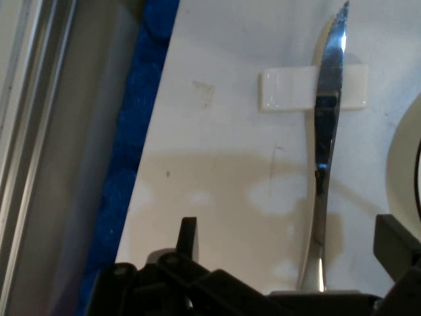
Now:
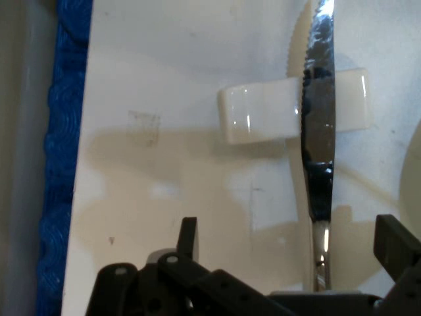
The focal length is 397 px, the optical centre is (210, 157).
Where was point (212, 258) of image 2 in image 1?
[239, 196]
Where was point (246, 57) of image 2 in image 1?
[282, 50]
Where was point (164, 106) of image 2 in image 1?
[218, 80]
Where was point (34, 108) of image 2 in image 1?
[112, 90]
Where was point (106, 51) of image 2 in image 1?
[183, 37]
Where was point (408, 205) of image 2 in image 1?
[392, 171]
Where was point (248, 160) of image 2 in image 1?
[275, 125]
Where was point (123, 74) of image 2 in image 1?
[193, 55]
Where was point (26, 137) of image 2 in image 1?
[103, 112]
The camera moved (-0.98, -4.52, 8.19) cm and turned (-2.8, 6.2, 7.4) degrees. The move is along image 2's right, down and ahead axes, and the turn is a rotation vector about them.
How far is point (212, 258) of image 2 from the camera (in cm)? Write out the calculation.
Same point in image 1: (239, 196)
Lens distortion: small
Without the rotation = (239, 196) rotated by (2.8, -6.2, -7.4) degrees = (200, 175)
Parallax in y = 175 − 258 = -83 px
Pixels from centre = 175 − 157 = 18 px
Depth = (focal length × move down − pixels from centre × move ahead) / parallax = (397 × (-4.52) − 18 × 8.19) / (-83) = (-1794.44 − 147.42) / (-83) = -1941.86 / (-83) = 23.4 cm
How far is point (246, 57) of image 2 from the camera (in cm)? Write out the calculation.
Same point in image 1: (282, 50)
Lens distortion: small
Without the rotation = (282, 50) rotated by (2.8, -6.2, -7.4) degrees = (224, 25)
Parallax in y = 25 − 57 = -32 px
Pixels from centre = 25 − 157 = -132 px
Depth = (focal length × move down − pixels from centre × move ahead) / parallax = (397 × (-4.52) − (-132) × 8.19) / (-32) = (-1794.44 − (-1081.08)) / (-32) = -713.36 / (-32) = 22.3 cm
